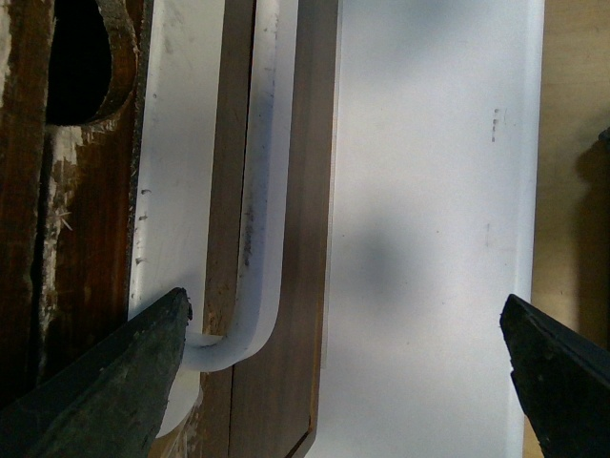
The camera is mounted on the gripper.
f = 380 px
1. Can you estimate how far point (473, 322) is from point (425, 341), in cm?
3.1 centimeters.
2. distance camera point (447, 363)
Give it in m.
0.236 meters.
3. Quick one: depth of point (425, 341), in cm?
24.1 centimeters.
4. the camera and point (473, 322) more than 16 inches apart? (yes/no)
No.
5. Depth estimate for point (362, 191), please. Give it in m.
0.256 meters.
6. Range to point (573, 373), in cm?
7.5 centimeters.
